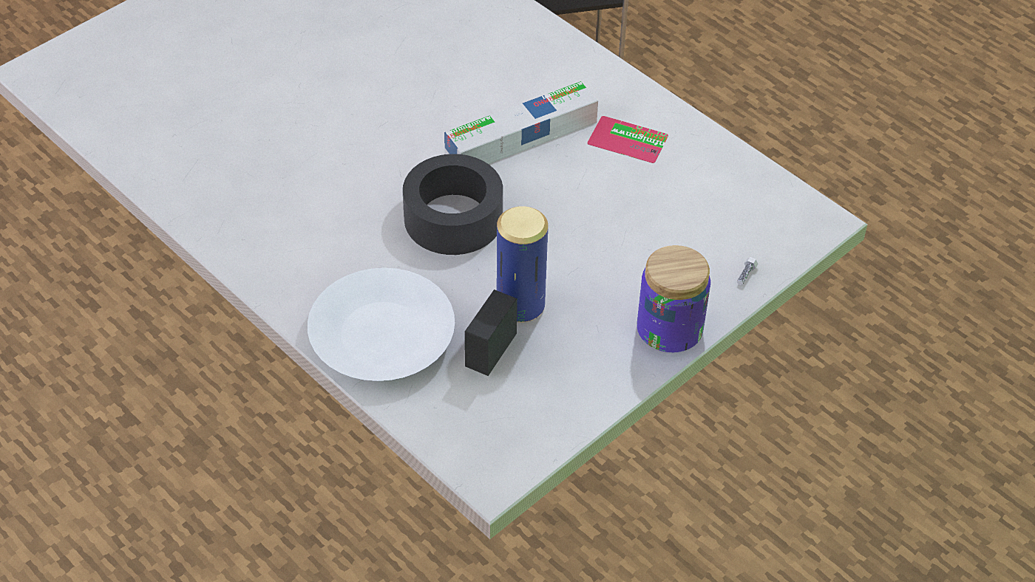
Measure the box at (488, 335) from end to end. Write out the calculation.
True span ≈ 8.8 cm
Opposite edges: (467, 367), (513, 298)
Span in the image = √((513 − 467)² + (367 − 298)²) = 83 px
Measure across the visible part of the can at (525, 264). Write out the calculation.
True span ≈ 5.2 cm
Opposite edges: (497, 264), (546, 264)
Span in the image = 546 − 497 = 49 px
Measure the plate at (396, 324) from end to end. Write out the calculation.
True span ≈ 15.6 cm
Opposite edges: (307, 324), (454, 324)
Span in the image = 454 − 307 = 147 px
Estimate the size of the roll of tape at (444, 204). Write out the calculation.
True span ≈ 11.0 cm
Opposite edges: (403, 204), (502, 204)
Span in the image = 502 − 403 = 99 px
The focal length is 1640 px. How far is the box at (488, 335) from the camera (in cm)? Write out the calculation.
Distance from the camera = focal length × true span / span in the image = 1640 × 8.8 / 83 = 173.9 cm
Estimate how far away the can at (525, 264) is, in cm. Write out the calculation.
Distance from the camera = focal length × true span / span in the image = 1640 × 5.2 / 49 = 174.0 cm
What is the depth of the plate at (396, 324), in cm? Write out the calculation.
Distance from the camera = focal length × true span / span in the image = 1640 × 15.6 / 147 = 174.0 cm
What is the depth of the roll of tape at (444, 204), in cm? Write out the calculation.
Distance from the camera = focal length × true span / span in the image = 1640 × 11.0 / 99 = 182.2 cm
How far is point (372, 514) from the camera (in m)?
2.58
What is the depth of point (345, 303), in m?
1.78
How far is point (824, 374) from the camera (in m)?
2.78
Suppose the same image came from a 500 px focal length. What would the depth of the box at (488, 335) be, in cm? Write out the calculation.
Distance from the camera = focal length × true span / span in the image = 500 × 8.8 / 83 = 53.0 cm
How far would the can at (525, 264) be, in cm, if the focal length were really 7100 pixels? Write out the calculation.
Distance from the camera = focal length × true span / span in the image = 7100 × 5.2 / 49 = 753.5 cm
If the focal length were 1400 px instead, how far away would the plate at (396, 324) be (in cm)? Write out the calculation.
Distance from the camera = focal length × true span / span in the image = 1400 × 15.6 / 147 = 148.6 cm
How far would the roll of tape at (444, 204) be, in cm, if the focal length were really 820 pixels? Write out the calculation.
Distance from the camera = focal length × true span / span in the image = 820 × 11.0 / 99 = 91.1 cm
